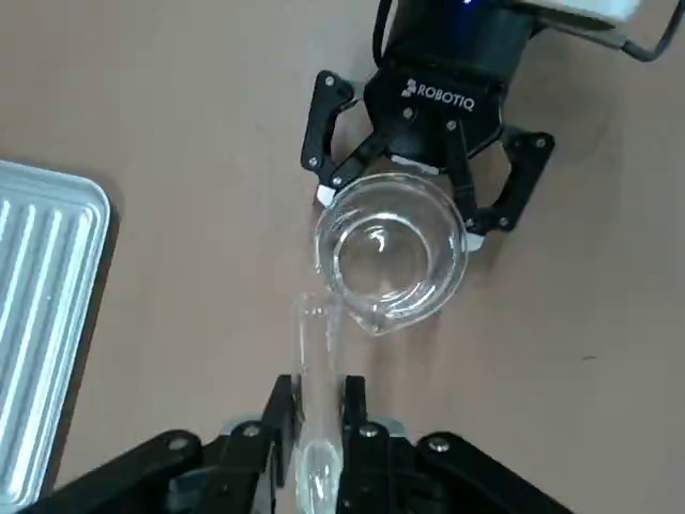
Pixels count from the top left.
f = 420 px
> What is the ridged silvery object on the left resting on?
A tan, flat surface
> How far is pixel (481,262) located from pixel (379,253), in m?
0.076
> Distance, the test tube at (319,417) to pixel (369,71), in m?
0.267
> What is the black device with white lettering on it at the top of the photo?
It is a Robotiq robot gripper.
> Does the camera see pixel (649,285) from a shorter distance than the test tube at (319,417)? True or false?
false
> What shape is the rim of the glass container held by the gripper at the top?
The rim is round, with a small pouring spout.
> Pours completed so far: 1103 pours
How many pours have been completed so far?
1103 pours
